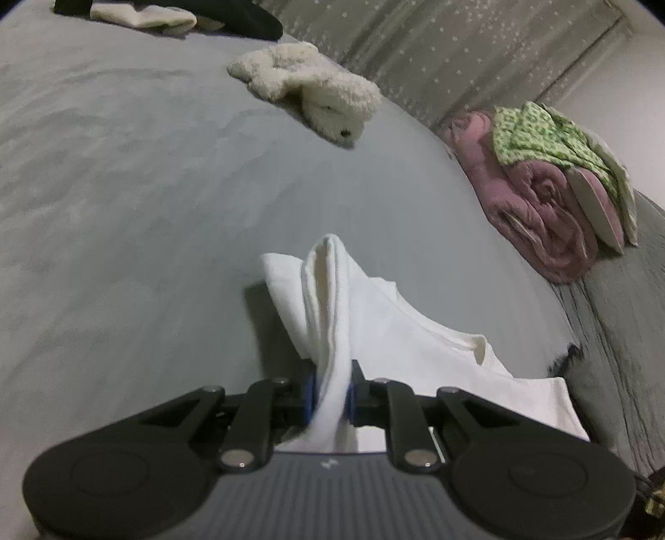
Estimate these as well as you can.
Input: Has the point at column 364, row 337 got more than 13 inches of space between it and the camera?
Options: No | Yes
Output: No
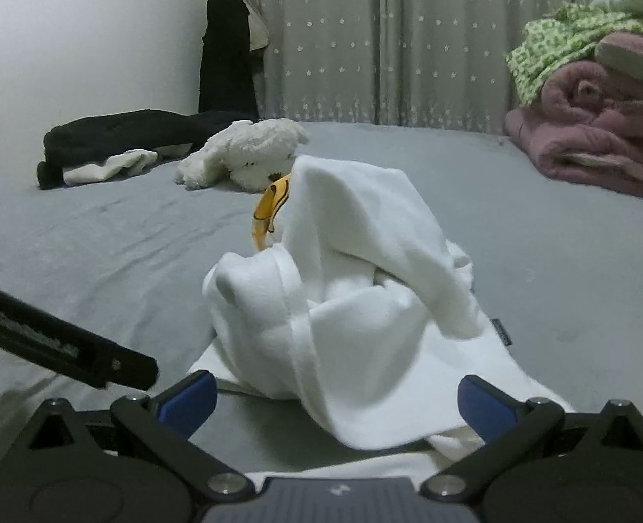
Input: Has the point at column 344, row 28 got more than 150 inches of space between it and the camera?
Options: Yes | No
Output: No
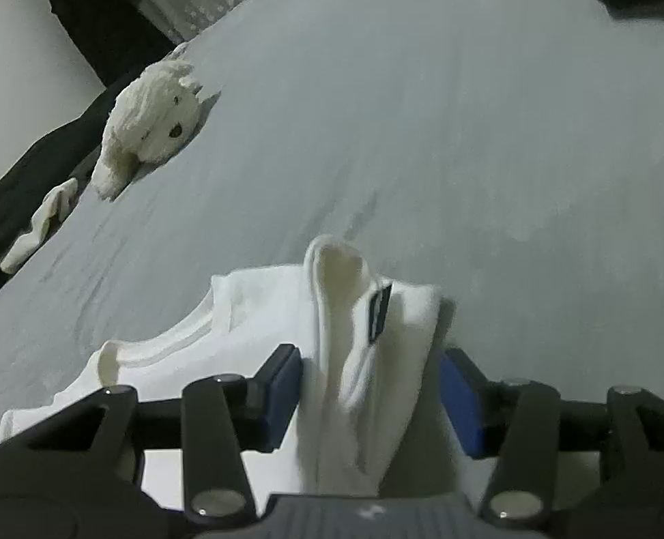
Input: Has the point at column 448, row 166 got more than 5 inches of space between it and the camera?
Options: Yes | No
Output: Yes
